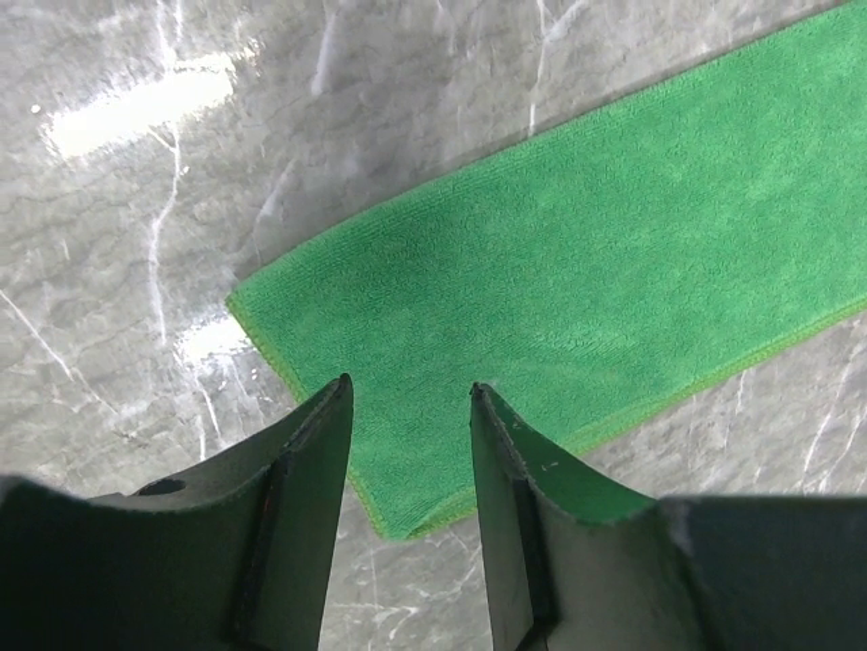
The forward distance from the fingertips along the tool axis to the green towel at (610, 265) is 8.4 centimeters.
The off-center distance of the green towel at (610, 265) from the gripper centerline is 8.1 centimeters right.
